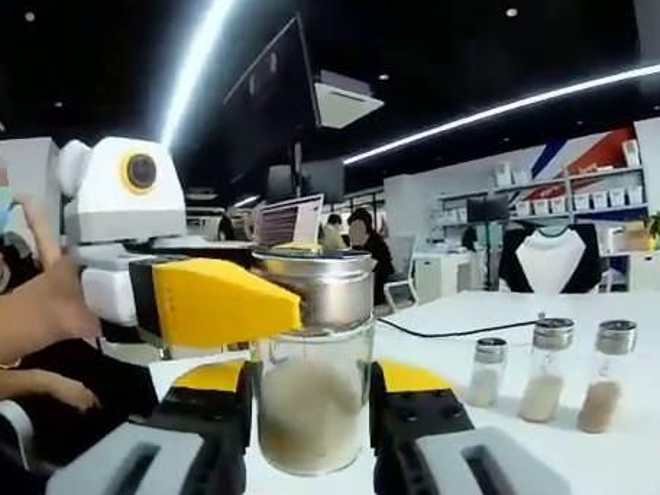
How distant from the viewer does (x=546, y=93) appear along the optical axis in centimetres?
255.3

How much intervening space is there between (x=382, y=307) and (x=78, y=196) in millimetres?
2245

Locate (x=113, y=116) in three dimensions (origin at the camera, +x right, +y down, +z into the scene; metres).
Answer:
(-2.981, -1.771, 3.146)

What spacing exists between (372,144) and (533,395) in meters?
5.091

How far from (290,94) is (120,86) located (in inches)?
128.58

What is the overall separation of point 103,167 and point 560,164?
561.5cm

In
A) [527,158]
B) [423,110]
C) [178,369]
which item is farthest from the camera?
[527,158]

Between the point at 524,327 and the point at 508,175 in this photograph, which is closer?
the point at 524,327

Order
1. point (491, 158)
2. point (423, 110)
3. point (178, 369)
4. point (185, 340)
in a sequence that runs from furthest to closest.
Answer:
point (491, 158)
point (423, 110)
point (178, 369)
point (185, 340)

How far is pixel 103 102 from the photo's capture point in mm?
2731

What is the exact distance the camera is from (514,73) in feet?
8.549

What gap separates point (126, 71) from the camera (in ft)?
7.552

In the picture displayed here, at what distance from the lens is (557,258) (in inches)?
38.49

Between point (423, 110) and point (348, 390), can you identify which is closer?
point (348, 390)

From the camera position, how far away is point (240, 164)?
1.012 metres

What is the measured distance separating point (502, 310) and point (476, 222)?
3.126 metres

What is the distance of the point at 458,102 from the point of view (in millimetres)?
3492

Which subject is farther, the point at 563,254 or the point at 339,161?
the point at 339,161

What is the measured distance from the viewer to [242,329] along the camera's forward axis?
7.9 cm

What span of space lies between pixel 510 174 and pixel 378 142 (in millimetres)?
2420

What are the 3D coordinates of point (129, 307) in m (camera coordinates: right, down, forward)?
(-0.073, 0.024, 0.094)

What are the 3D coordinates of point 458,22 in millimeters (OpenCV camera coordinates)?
(1171, -1928, 1956)

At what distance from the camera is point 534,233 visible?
1.096 metres
